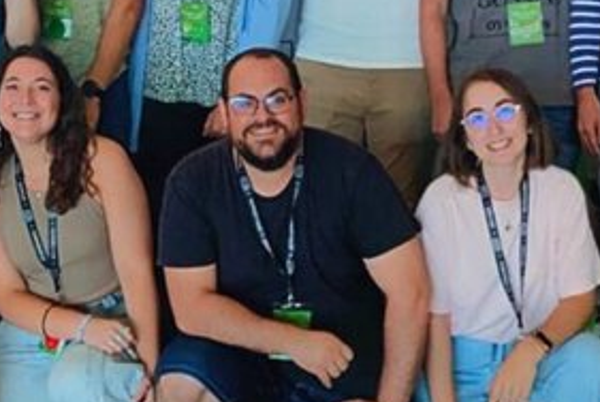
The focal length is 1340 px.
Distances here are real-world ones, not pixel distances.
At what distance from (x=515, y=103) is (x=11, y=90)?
112cm

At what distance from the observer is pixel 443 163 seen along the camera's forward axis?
306 cm

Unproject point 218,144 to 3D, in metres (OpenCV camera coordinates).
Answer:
(-0.18, -0.13, 2.97)

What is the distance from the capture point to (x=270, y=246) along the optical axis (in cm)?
291

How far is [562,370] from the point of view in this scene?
2.90m

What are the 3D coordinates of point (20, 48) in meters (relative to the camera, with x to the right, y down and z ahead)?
(-0.65, -0.35, 3.09)

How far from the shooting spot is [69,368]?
2.97m

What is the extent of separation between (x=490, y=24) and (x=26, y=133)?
125 centimetres

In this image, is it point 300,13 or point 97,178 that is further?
point 300,13

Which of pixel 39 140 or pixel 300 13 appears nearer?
pixel 39 140

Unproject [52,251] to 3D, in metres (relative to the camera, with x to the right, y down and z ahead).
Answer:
(-0.56, 0.11, 3.06)

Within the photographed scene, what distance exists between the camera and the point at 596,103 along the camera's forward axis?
11.2 ft

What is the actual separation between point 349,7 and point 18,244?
3.72ft

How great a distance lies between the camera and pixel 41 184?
3055 millimetres

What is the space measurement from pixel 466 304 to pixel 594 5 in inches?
35.5

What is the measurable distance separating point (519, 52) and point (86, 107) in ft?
3.71

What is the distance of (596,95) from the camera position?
11.2 ft

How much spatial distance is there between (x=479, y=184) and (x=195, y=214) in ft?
2.08

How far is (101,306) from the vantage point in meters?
3.12

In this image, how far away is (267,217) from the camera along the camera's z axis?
291 centimetres

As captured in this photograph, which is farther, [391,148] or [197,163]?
[391,148]
